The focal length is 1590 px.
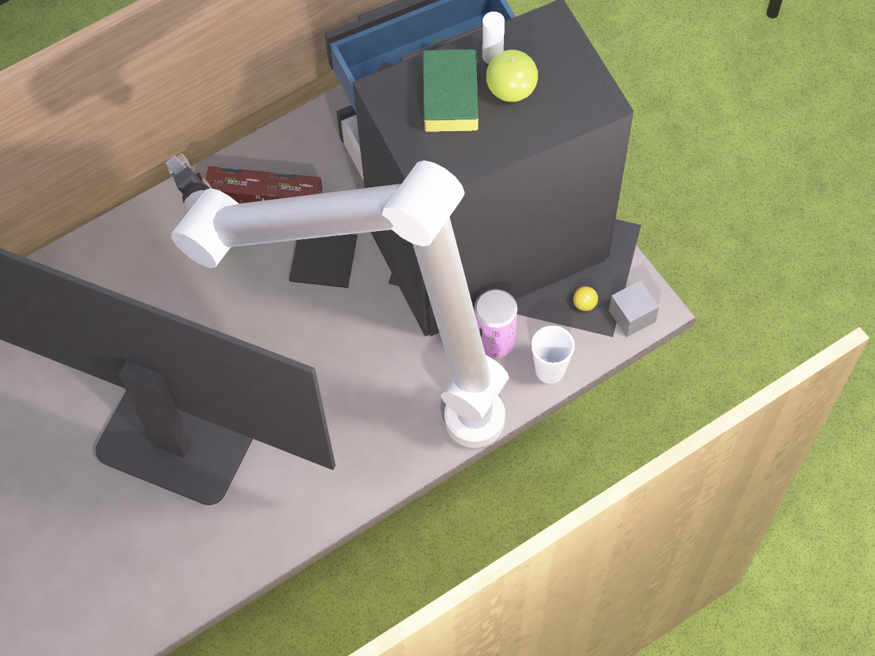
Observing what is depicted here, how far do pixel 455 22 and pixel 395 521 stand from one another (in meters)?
1.099

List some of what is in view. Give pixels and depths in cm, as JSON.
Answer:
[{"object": "box", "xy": [261, 184], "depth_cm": 264.7}, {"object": "tile", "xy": [324, 260], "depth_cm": 261.8}]

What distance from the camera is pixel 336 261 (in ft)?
8.587

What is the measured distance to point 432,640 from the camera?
203.0 centimetres

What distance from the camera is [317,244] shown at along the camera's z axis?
2632mm

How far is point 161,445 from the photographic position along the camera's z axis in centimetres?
245.9

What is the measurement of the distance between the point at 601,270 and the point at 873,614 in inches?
39.46

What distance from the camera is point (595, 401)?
3303 mm

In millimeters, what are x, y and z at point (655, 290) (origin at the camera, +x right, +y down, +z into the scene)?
(354, -61, 2590)

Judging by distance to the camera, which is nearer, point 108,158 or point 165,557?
point 165,557

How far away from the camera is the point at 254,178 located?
8.702 ft

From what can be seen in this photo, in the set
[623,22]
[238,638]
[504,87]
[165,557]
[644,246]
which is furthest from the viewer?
[623,22]

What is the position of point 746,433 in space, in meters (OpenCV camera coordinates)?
(0.413, 0.141, 2.130)

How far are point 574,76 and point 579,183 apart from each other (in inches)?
6.47

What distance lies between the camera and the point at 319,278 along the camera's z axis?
2.604m

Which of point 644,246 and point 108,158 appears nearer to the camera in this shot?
point 108,158

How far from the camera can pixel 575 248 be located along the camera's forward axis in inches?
99.26

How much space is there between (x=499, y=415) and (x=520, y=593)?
1.359 feet
